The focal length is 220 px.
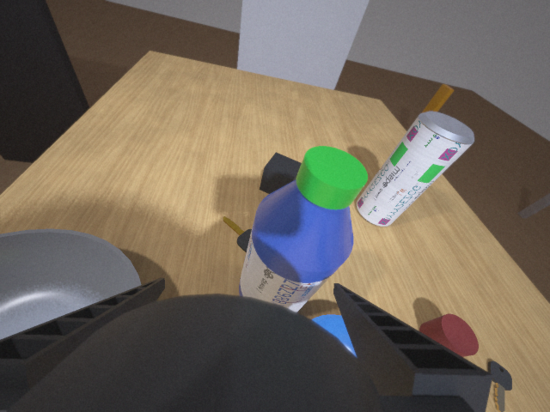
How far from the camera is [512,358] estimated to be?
212 mm

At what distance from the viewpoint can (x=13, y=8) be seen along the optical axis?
695mm

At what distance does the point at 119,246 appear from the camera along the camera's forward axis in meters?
0.203

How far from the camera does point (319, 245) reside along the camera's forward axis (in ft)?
0.356

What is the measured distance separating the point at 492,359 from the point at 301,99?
1.685 ft

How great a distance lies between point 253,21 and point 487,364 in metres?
1.345

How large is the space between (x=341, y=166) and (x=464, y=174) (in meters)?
2.606

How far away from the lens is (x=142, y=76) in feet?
1.378

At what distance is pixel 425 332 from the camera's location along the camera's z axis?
7.96 inches

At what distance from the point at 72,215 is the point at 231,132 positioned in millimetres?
232

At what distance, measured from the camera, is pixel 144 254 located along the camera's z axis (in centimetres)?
20.3

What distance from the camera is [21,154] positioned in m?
1.086

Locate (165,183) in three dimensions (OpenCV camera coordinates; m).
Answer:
(-0.129, -0.027, 0.263)

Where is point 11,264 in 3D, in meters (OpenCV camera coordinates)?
(-0.188, 0.042, 0.159)

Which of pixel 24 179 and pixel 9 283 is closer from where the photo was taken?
pixel 9 283

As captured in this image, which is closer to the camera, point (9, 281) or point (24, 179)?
point (9, 281)

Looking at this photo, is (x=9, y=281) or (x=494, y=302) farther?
(x=494, y=302)
